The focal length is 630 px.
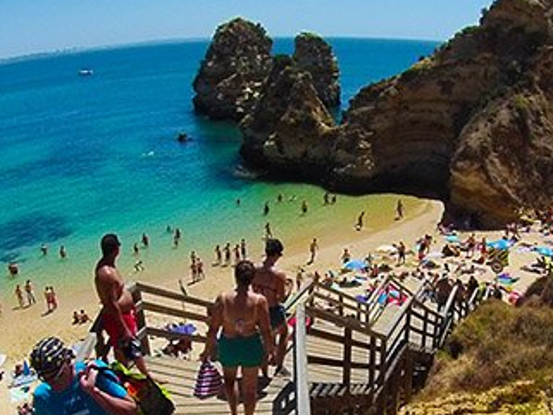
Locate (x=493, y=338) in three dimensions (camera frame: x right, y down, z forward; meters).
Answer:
(3.42, 2.07, 9.75)

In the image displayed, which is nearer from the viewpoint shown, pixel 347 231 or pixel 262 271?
pixel 262 271

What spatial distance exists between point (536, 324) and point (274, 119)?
39.6m

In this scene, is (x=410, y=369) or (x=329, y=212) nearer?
(x=410, y=369)

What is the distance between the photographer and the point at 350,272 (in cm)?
2512

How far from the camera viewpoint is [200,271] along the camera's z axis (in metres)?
27.6

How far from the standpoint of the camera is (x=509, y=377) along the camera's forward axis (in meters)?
7.27

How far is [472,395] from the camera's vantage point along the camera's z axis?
697 cm

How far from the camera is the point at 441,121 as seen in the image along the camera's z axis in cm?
3903

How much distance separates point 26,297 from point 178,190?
18.5m

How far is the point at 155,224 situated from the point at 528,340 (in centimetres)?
2995

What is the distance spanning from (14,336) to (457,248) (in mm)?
18254

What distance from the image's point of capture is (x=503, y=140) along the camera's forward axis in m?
33.6

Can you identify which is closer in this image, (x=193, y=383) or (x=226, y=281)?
(x=193, y=383)

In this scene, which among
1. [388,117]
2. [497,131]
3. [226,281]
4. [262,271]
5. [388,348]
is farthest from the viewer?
[388,117]

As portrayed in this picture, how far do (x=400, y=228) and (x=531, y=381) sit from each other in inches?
1068

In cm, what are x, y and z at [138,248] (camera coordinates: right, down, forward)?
(-705, 222, 3264)

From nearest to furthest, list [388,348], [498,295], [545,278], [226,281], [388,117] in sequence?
[388,348] < [545,278] < [498,295] < [226,281] < [388,117]

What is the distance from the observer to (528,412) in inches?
203

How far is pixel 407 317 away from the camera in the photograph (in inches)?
400

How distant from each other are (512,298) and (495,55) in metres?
21.7

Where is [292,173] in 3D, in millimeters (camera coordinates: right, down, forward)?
(1134, -2262, 45173)

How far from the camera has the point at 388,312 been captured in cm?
1609
